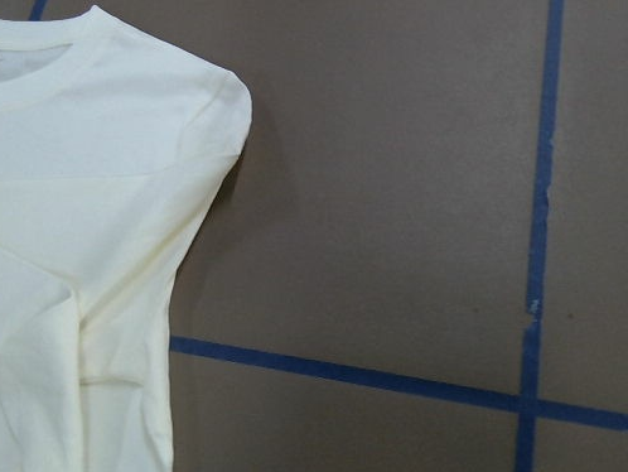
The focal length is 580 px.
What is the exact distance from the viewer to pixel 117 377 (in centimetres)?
35.8

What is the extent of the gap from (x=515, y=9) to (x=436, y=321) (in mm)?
237

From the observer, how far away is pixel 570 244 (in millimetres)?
371

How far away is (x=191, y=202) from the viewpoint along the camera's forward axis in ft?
1.266

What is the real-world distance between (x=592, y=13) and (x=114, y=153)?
0.355 meters

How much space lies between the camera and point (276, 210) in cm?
39.5

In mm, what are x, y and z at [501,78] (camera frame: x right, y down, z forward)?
(129, -109, 413)

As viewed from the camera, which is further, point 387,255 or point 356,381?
point 387,255

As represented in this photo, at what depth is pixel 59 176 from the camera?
41.5 centimetres

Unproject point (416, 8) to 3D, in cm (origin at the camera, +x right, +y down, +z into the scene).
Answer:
(7.5, -16.8, 43.8)

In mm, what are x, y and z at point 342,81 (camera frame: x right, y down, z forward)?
(20, -111, 423)

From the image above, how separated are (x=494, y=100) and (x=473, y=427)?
217 millimetres

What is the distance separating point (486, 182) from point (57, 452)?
1.049 feet

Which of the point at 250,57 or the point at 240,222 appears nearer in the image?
the point at 240,222

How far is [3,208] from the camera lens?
0.408 metres

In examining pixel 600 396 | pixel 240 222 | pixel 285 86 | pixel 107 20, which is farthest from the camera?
pixel 107 20

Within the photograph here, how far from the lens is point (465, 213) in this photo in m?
0.383

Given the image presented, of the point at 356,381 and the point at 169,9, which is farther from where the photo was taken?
the point at 169,9

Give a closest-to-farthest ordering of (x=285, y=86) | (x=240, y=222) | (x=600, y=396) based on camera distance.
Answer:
1. (x=600, y=396)
2. (x=240, y=222)
3. (x=285, y=86)

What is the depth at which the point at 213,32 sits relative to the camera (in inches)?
17.59

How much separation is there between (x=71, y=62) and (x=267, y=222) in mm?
207

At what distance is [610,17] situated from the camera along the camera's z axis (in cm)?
42.2

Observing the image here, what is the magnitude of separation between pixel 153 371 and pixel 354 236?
154mm
